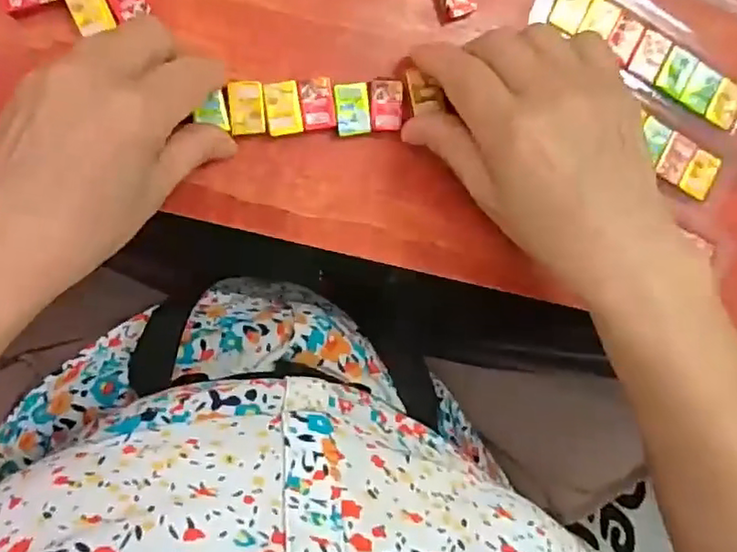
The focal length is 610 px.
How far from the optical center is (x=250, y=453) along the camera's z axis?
237mm

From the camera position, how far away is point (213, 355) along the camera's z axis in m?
0.340

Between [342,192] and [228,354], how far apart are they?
11.4cm

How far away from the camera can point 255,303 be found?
38.4 cm

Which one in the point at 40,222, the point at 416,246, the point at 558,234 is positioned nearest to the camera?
the point at 40,222

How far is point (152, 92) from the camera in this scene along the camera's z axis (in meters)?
0.208

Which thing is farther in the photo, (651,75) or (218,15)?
(651,75)

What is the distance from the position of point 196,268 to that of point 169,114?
0.243 m

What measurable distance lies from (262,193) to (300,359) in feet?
0.332

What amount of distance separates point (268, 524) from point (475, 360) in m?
0.276

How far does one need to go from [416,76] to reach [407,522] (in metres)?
0.201

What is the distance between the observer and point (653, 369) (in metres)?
0.272

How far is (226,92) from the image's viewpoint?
27.9 cm

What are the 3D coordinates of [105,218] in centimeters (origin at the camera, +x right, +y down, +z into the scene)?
(-9.7, -2.1, 21.4)

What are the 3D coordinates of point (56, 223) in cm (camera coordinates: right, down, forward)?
(-10.9, -1.8, 20.1)

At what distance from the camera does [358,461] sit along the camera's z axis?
24.8 centimetres

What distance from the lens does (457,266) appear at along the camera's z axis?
12.68 inches

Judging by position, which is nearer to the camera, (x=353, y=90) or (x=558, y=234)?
(x=558, y=234)

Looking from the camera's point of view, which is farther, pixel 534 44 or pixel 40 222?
pixel 534 44

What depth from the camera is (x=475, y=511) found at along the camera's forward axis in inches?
9.82

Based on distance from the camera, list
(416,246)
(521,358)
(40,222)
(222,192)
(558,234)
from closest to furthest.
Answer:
(40,222) < (558,234) < (222,192) < (416,246) < (521,358)

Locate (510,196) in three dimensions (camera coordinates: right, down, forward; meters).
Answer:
(0.058, -0.034, 0.261)

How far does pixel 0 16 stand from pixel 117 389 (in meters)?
0.197
